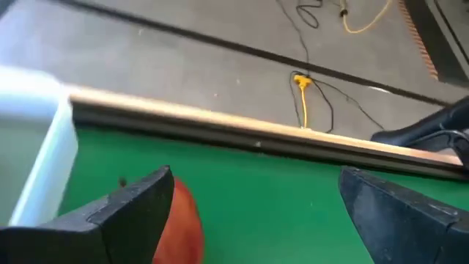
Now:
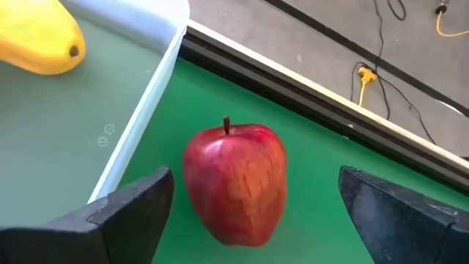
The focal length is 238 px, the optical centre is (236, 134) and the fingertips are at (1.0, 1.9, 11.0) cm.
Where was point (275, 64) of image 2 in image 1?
[176, 111]
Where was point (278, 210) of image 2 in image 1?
[197, 247]
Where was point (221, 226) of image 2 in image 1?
out of view
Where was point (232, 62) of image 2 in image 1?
[132, 119]
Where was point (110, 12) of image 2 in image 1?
out of view
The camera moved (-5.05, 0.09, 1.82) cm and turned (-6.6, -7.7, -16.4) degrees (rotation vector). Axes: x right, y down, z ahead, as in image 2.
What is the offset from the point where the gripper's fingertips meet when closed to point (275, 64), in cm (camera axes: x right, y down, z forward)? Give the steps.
In image 1: (176, 111)
Lens distortion: small
Without the rotation = (176, 111) rotated by (6.6, 7.7, 16.4) degrees = (221, 72)
Shift in x = 221 − 275 = -54 px
Pixels from centre = 221 − 236 = -15 px
Depth = (focal length × move right − pixels from centre × move ahead) ÷ shift = (238 × (-5.05) − (-15) × 1.82) ÷ (-54) = (-1201.9 − (-27.3)) ÷ (-54) = -1174.6 ÷ (-54) = 21.8 cm
Right of the camera = (x − centre x) × depth ÷ focal length = (275 − 236) × 21.8 ÷ 238 = 3.6 cm
Down from the camera = (y − centre y) × depth ÷ focal length = (64 − 134) × 21.8 ÷ 238 = -6.4 cm
Offset = (right, down, depth) − fingertips = (3.6, -6.4, 21.8) − (1.0, 1.9, 11.0) = (2.6, -8.3, 10.8) cm
Between the fingers? no
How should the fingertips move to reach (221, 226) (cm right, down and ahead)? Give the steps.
In image 1: out of view, so can't triangulate
Estimated depth ≈ 13.4 cm
Right of the camera = (x − centre x) × depth ÷ focal length = (221 − 236) × 13.4 ÷ 238 = -0.8 cm
Down from the camera = (y − centre y) × depth ÷ focal length = (226 − 134) × 13.4 ÷ 238 = 5.2 cm
Offset = (right, down, depth) − fingertips = (-0.8, 5.2, 13.4) − (1.0, 1.9, 11.0) = (-1.8, 3.3, 2.4) cm
Between the fingers? no
